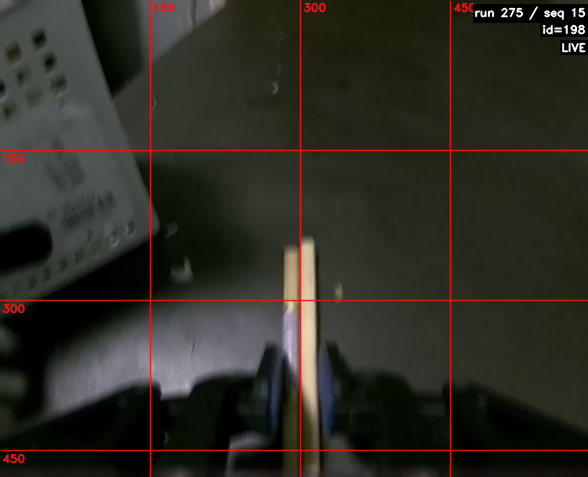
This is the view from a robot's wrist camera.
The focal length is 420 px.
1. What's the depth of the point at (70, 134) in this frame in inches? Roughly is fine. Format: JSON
{"result_in": 6}
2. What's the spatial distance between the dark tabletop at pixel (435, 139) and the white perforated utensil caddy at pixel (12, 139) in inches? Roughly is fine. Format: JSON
{"result_in": 10}
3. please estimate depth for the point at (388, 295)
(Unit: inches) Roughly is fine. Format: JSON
{"result_in": 8}
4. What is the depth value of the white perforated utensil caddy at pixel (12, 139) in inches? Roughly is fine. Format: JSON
{"result_in": 5}
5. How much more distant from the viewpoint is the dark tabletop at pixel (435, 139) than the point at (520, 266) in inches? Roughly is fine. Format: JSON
{"result_in": 2}
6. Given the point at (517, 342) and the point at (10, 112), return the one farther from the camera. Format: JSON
{"result": "point at (517, 342)"}
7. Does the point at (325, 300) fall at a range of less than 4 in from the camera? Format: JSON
{"result": false}
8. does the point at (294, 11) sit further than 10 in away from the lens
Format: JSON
{"result": true}
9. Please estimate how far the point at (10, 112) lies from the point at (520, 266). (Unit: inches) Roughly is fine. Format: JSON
{"result_in": 10}
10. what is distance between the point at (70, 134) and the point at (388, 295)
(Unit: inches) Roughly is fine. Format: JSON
{"result_in": 7}
